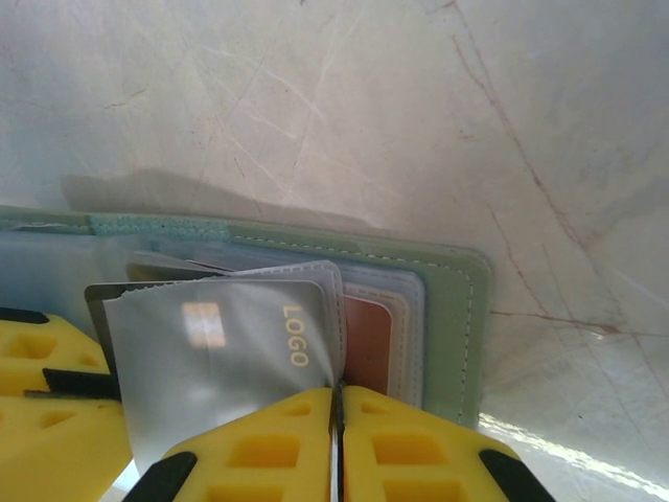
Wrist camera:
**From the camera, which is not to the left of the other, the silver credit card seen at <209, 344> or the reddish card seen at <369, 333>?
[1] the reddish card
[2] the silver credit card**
1

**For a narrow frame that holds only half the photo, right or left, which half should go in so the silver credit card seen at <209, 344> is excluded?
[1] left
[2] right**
2

